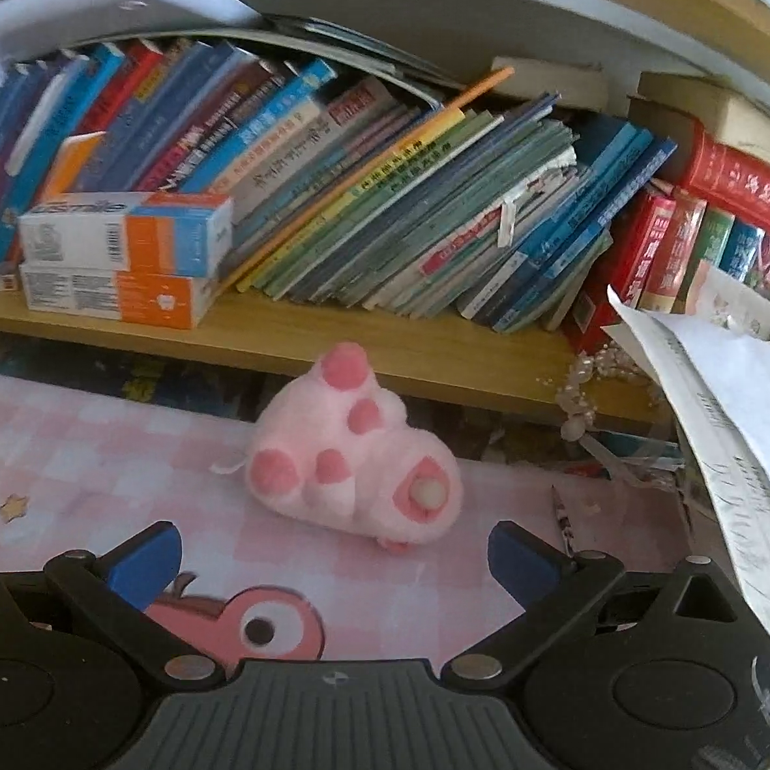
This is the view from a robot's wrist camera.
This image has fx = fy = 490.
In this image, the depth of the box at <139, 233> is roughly 27.1 cm.
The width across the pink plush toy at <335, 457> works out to 6.8 cm.
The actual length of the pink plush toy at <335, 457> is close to 9.7 cm.
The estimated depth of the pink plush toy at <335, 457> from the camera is 21.5 cm.
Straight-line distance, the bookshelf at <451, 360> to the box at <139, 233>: 21.7 cm.
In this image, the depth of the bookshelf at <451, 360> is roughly 31.8 cm.
